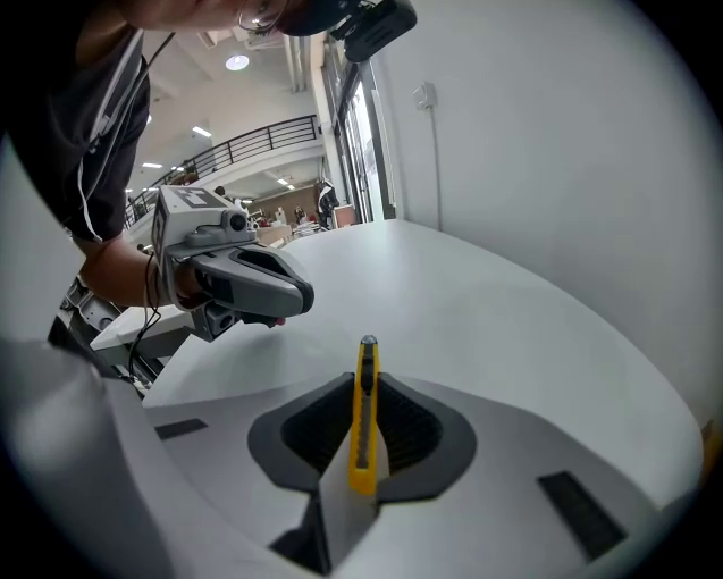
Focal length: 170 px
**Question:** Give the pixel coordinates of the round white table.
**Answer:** (509, 317)

